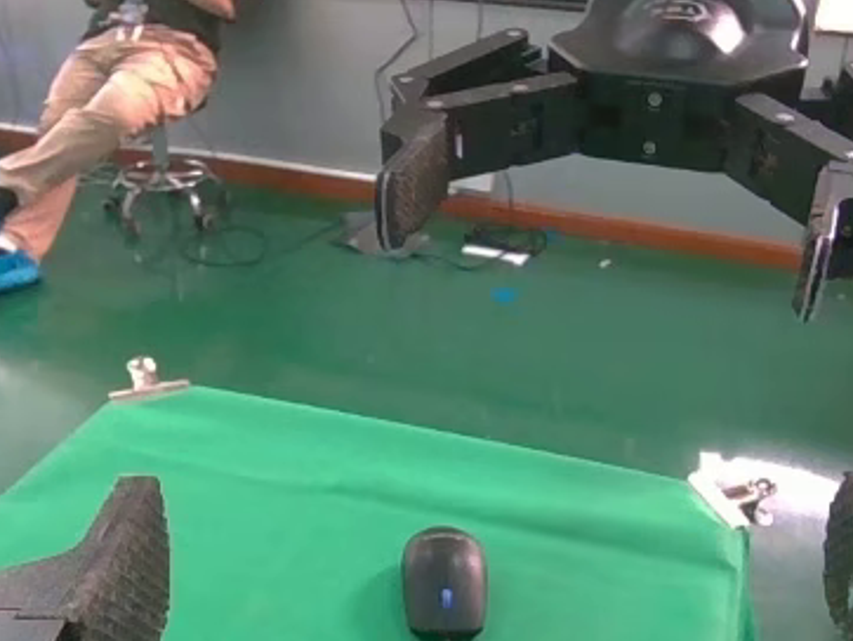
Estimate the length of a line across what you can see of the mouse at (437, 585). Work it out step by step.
Real size ≈ 5.8 cm
Edges: (401, 585), (486, 585)
Size in the image = 486 − 401 = 85 px
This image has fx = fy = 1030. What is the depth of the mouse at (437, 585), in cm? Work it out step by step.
Distance = focal length × real size / size in the image = 1030 × 5.8 / 85 = 70.3 cm
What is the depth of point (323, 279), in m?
3.229
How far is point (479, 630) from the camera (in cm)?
70.6
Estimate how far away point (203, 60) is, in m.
3.231
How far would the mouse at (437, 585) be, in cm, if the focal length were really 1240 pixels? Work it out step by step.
Distance = focal length × real size / size in the image = 1240 × 5.8 / 85 = 84.6 cm
